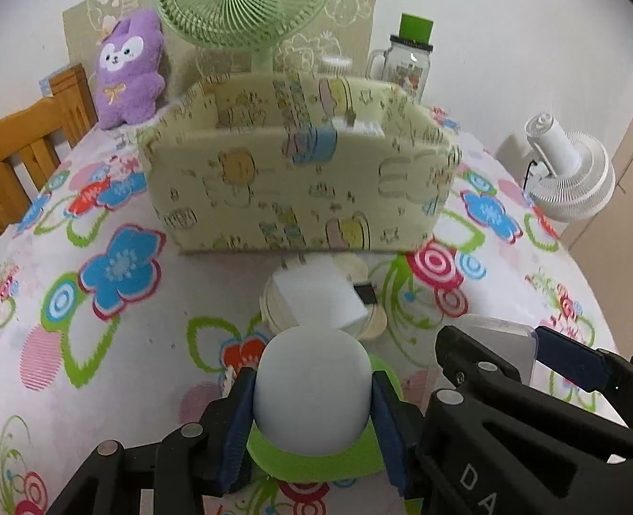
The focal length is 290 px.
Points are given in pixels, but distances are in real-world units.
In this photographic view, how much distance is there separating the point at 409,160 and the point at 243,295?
0.14 m

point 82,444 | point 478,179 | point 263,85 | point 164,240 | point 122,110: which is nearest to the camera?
point 82,444

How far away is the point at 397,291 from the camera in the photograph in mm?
209

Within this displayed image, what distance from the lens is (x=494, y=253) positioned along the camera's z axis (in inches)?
9.79

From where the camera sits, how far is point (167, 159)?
14.3 centimetres

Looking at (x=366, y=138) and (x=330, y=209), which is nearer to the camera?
(x=366, y=138)

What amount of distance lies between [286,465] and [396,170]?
17.6 cm

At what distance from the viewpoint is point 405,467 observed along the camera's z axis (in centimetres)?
6.0

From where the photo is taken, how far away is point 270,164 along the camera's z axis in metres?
0.16

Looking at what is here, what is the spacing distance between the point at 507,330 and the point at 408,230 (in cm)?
10.4

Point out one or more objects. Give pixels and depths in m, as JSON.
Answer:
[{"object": "box", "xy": [293, 181], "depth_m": 0.167}]

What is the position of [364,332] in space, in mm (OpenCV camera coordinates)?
(30, 46, 177)

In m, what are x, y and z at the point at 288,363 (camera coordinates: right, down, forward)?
(-0.011, 0.040, 0.106)

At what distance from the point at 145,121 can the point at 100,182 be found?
18.5 centimetres

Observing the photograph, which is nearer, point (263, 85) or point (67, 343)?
point (67, 343)

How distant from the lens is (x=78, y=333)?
161mm

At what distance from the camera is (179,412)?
0.457 ft

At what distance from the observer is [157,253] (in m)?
0.21
